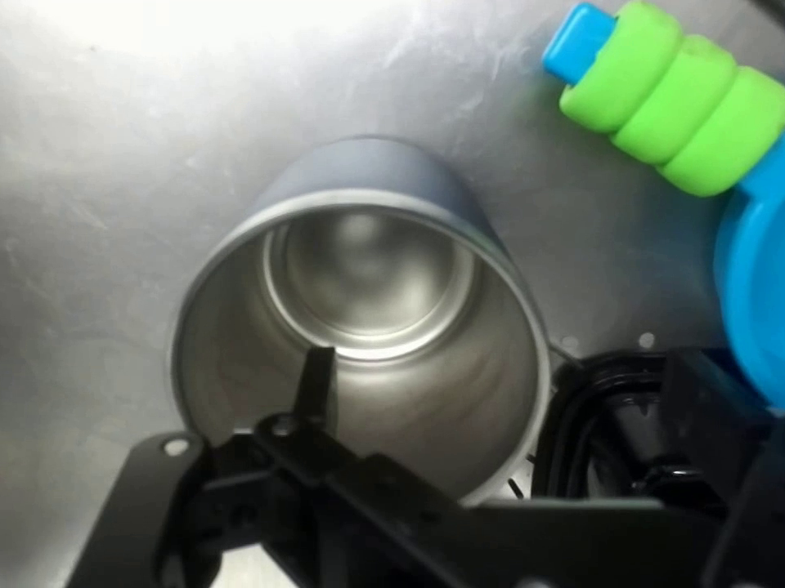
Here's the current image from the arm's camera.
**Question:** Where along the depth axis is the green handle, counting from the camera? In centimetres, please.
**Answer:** About 16 cm

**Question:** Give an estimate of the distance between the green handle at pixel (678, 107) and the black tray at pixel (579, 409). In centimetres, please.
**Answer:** About 12 cm

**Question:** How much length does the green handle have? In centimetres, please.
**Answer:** About 5 cm

